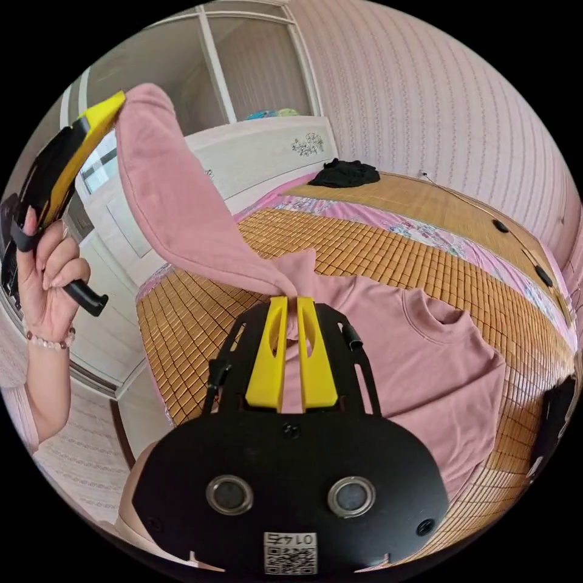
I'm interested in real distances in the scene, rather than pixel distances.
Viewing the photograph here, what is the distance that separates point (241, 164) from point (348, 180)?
71.7 cm

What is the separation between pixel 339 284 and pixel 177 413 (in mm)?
488

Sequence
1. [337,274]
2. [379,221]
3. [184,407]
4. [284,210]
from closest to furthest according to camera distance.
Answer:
[184,407] → [337,274] → [379,221] → [284,210]

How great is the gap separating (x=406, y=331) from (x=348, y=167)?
134.1 cm

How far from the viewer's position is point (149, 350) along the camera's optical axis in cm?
41.0

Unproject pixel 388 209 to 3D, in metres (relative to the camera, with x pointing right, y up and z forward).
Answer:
(0.450, 0.410, 0.651)

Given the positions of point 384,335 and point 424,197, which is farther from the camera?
point 424,197

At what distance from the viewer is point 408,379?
0.782 ft

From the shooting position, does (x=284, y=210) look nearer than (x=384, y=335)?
No

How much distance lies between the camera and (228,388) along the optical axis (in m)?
0.061

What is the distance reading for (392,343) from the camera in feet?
0.940

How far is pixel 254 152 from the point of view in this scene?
34.63 inches

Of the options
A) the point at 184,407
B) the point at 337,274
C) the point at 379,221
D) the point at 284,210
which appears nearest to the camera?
the point at 184,407

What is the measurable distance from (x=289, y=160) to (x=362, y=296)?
4.287 ft

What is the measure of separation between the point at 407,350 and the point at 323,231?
0.493 metres

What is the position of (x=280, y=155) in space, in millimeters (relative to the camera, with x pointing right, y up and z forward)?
(-83, 1078, 1015)

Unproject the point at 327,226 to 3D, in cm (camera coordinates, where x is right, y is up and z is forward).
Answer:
(13.9, 27.7, 61.8)

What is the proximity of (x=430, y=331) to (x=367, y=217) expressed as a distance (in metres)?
0.535

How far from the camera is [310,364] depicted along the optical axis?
0.237 feet

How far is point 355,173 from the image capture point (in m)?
0.995

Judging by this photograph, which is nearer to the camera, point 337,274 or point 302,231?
point 337,274

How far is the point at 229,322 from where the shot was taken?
0.407 meters

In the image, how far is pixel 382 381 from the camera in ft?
0.820
